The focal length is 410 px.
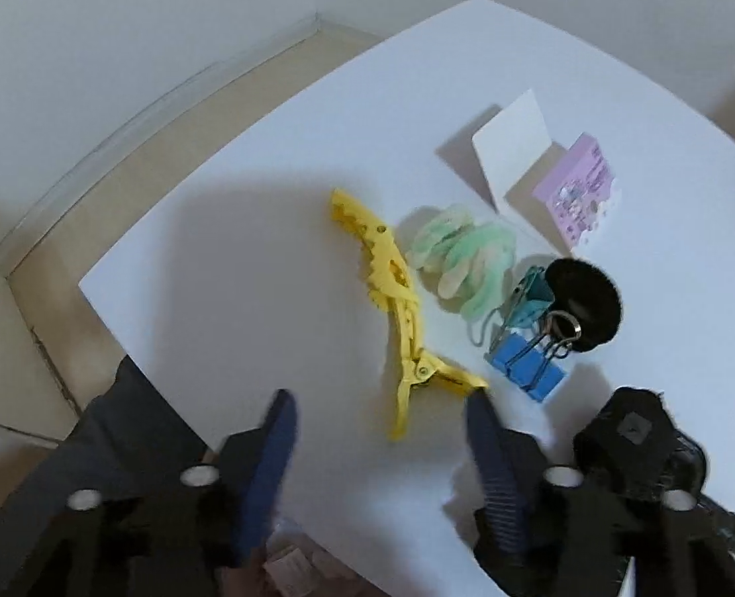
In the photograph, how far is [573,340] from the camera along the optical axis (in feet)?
0.41

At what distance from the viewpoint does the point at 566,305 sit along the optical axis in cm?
14.0

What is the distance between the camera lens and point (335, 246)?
0.557 feet

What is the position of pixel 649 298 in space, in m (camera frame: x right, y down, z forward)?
(0.131, 0.000, 0.157)

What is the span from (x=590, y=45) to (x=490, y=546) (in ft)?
1.19

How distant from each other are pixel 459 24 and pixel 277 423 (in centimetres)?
30.8

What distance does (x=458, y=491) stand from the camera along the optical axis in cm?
12.7

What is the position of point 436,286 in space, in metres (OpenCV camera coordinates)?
(0.027, -0.005, 0.161)

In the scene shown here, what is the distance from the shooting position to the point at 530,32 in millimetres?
261

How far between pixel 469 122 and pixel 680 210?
0.444ft

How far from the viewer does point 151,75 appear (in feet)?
2.67

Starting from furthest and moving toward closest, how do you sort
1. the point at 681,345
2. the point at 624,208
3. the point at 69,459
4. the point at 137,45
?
the point at 137,45, the point at 69,459, the point at 624,208, the point at 681,345

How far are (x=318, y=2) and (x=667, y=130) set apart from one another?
1192 millimetres

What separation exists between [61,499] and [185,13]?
40.85 inches

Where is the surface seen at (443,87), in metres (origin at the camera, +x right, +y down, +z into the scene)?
(0.045, -0.128, 0.220)

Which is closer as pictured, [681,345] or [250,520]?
[250,520]

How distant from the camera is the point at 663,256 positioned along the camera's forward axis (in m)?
0.17

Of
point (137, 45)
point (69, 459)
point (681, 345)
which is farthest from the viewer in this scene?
point (137, 45)

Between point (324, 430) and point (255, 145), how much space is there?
0.481ft

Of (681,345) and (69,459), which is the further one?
(69,459)

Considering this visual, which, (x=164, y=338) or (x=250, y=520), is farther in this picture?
(x=164, y=338)

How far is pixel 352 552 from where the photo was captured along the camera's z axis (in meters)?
0.12

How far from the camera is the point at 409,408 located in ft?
0.46
